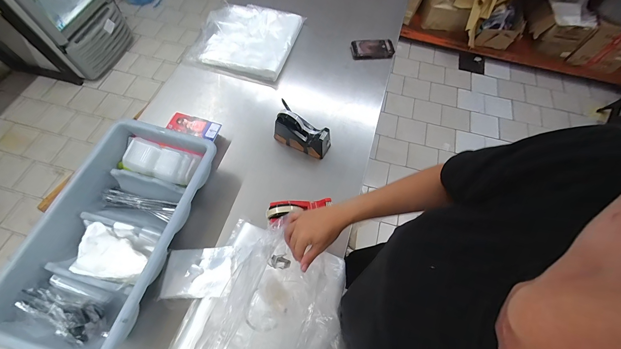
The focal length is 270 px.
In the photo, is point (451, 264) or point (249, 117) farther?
point (249, 117)

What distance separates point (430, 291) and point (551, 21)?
2.421m

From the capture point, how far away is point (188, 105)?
841 mm

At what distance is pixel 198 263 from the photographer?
2.033 feet

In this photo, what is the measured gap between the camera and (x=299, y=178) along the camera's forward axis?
2.750 feet

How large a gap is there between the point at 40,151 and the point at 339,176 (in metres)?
2.042

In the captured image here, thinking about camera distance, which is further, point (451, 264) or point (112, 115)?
point (112, 115)

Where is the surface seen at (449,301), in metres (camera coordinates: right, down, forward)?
(0.134, 0.122, 0.257)

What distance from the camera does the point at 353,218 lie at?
48.2cm

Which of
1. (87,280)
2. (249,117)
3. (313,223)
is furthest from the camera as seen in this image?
(249,117)

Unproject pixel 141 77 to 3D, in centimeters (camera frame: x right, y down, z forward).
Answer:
(-127.9, -73.3, 201.6)

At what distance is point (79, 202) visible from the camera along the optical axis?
2.106 feet

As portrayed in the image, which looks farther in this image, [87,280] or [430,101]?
[430,101]

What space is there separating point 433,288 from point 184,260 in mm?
551

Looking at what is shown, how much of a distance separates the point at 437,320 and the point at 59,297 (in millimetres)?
724

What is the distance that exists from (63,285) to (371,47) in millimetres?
1074

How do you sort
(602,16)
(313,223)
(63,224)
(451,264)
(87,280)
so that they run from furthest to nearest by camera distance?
1. (602,16)
2. (63,224)
3. (87,280)
4. (313,223)
5. (451,264)

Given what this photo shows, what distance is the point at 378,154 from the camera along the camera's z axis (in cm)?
170.2

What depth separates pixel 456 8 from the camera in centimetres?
181.6

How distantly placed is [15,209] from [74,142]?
1.601ft

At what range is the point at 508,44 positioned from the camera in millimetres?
1950

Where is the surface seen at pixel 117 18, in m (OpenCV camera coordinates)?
(-1.474, -1.192, 2.040)

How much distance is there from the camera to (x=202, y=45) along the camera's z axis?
937 mm
